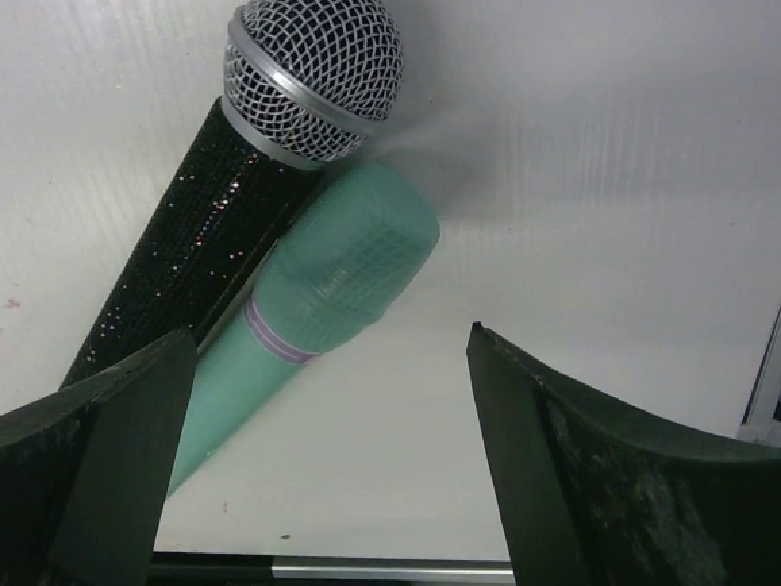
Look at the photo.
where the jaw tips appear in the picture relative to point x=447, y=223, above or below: below
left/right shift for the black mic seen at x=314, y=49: 0.3 cm to the left
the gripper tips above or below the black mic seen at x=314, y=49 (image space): below
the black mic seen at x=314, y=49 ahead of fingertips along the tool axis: 4.2 cm
